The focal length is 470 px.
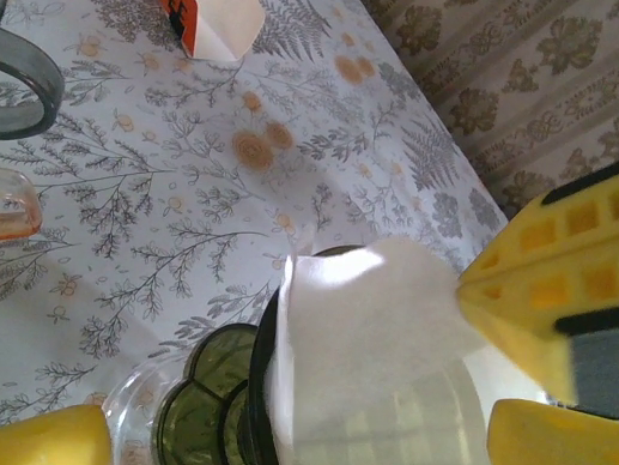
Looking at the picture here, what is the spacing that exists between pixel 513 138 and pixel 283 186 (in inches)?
16.20

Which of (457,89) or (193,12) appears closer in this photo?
(193,12)

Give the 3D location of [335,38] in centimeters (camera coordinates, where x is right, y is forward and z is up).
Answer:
(3.1, 56.4, 22.9)

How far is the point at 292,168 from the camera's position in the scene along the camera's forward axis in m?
0.418

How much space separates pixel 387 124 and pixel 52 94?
0.460 meters

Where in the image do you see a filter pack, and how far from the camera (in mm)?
[204, 6], 364 mm

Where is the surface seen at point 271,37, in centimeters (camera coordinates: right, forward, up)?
(-4.0, 48.4, 19.9)

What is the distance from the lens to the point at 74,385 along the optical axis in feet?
0.778

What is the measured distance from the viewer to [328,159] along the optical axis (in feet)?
1.496

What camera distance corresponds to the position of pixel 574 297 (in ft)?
0.367

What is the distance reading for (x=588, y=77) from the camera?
58.6 centimetres

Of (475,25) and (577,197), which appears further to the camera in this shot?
(475,25)

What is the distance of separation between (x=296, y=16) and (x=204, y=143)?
0.813 feet

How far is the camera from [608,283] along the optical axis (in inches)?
4.23

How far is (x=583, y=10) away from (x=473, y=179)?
0.740ft

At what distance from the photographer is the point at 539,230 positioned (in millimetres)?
134

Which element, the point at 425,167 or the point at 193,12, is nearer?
the point at 193,12

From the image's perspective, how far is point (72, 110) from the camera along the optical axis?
0.307 metres
